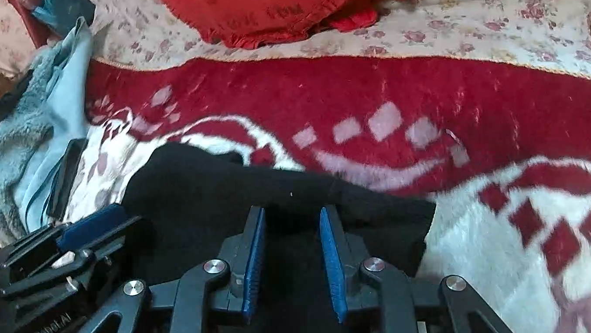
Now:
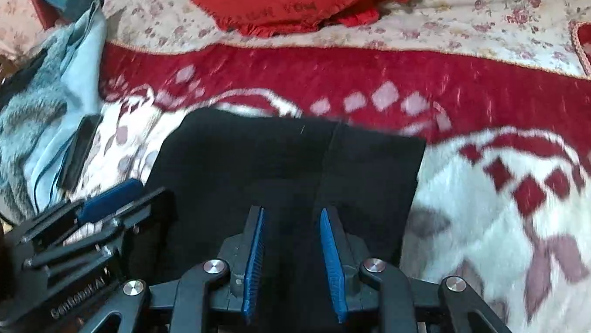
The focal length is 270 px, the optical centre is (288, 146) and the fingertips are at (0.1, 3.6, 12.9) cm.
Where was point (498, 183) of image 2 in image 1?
[525, 235]
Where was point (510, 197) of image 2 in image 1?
[539, 251]
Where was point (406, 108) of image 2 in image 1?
[412, 137]
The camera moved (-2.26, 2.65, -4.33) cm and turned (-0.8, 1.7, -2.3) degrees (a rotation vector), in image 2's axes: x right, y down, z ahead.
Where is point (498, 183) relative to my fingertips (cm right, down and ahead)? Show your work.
In image 1: (525, 235)
Lens distortion: too large to triangulate
Estimated depth ≈ 14.7 cm
Right of the camera ≈ 14.9 cm
Down from the camera ≈ 2.6 cm
Offset = (right, down, depth) − fingertips = (14.9, 2.6, 14.7) − (0.1, 3.6, 12.9) = (14.8, -1.0, 1.8) cm
Between the fingers? no
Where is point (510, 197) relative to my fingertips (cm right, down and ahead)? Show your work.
In image 1: (539, 251)
Lens distortion: too large to triangulate
Estimated depth ≈ 13.8 cm
Right of the camera ≈ 15.5 cm
Down from the camera ≈ 3.5 cm
Offset = (right, down, depth) − fingertips = (15.5, 3.5, 13.8) − (0.1, 3.6, 12.9) = (15.4, -0.1, 0.9) cm
Between the fingers? no
